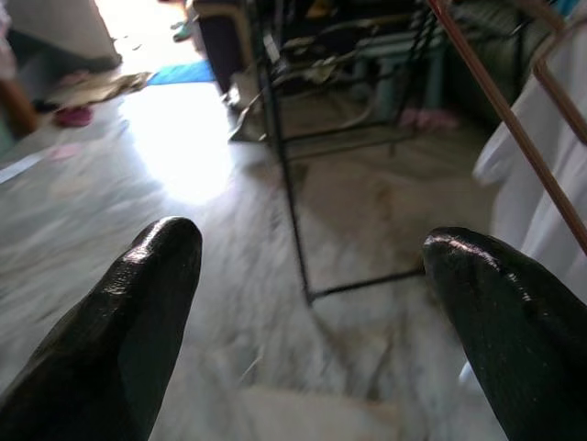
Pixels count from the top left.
(1) What is the direct line distance between the spot at [223, 239] and the spot at [478, 427] in centimetres? Round it.
Solution: ~80 centimeters
(2) Where along the depth axis is the spot at [478, 427], counting from the camera in centimetres? Round it.
Solution: ~74 centimeters
(3) What's the distance from my viewpoint to the spot at [53, 299] in centimetres? Round it.
Solution: ~104 centimeters
(4) depth of the spot at [170, 292]
(Unit: centimetres) Round it.
Solution: ~8 centimeters
(5) How much more distant from the viewpoint is the spot at [223, 239] than the spot at [435, 328] in centimetres? Round it.
Solution: ~27 centimeters
(6) How far is the spot at [247, 383] from where the picture was taken in centimetres? Round it.
Solution: ~83 centimeters
(7) Could you estimate how far the spot at [260, 380] is from the camera in centimetres? Round it.
Solution: ~83 centimeters
(8) distance the spot at [170, 292] and the spot at [247, 383]
(Unit: centimetres) Round it.
Solution: ~83 centimeters
